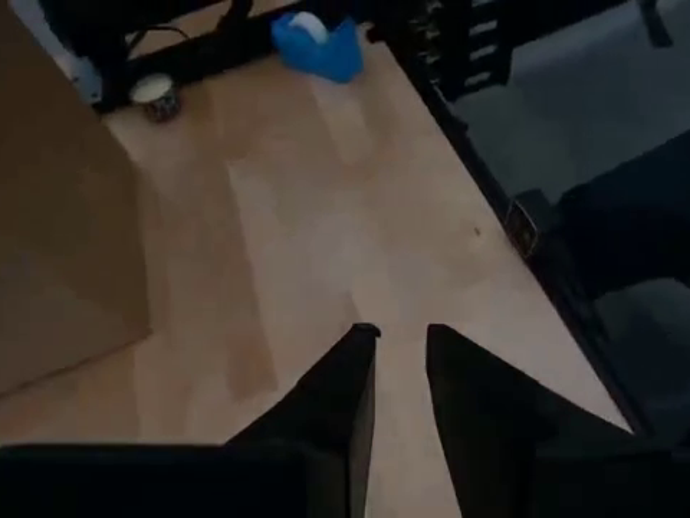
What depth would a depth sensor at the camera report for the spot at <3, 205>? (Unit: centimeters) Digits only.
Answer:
32.9
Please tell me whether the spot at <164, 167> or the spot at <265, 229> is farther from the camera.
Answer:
spot at <164, 167>
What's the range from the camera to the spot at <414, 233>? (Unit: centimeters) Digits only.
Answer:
46.3
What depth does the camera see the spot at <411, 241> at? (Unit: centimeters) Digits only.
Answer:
45.9
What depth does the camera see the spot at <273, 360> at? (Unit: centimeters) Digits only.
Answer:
42.2
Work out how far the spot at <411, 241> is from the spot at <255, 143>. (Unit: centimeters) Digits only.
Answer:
24.6
